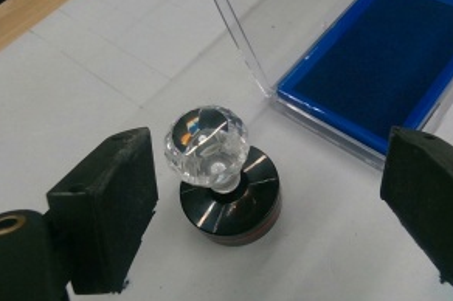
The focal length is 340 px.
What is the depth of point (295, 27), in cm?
25.2
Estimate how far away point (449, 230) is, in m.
0.081
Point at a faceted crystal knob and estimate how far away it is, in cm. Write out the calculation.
Pixel: (205, 151)
Opposite edges: (168, 134), (245, 158)
Size in pixels = √((245 - 168)² + (158 - 134)²) = 81 px
Actual size ≈ 3.2 cm
Depth = focal length × actual size / size in pixels = 340 × 3.2 / 81 = 13.4 cm
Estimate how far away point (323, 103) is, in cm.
20.0
